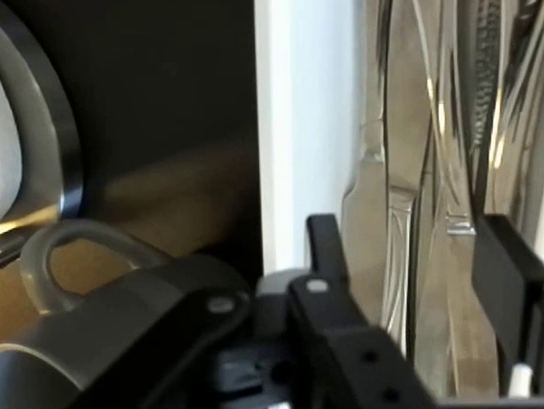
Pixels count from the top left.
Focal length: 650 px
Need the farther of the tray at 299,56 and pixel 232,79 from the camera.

My answer is pixel 232,79.

